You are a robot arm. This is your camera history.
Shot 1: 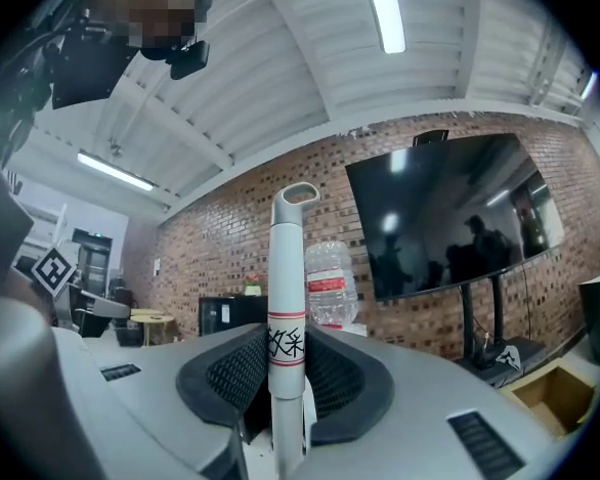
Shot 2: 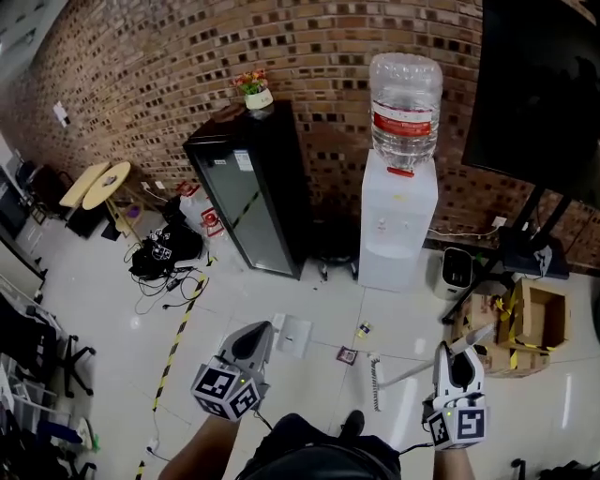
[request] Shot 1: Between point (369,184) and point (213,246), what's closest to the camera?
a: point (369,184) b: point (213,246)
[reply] a
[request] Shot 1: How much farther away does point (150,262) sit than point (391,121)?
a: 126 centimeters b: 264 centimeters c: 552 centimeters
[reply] a
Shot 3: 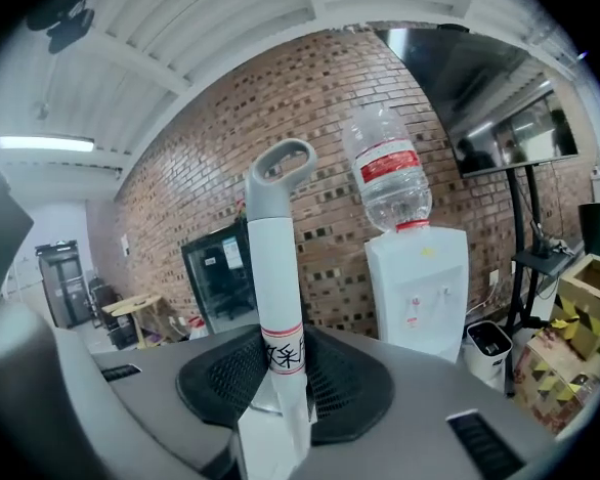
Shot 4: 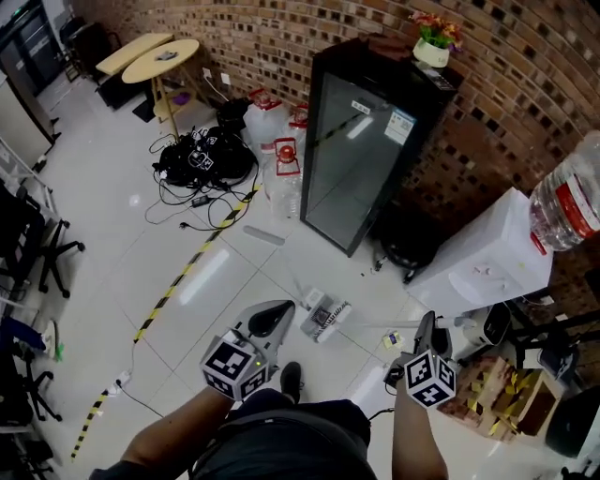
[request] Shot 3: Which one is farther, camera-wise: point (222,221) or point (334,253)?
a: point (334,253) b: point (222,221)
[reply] b
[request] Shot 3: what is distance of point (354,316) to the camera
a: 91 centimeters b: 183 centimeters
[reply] a
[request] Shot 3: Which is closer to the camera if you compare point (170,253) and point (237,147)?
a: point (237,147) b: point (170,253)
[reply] a
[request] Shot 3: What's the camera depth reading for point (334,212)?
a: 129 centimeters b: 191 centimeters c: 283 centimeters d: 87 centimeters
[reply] d
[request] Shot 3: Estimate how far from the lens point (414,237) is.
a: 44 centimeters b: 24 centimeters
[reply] a
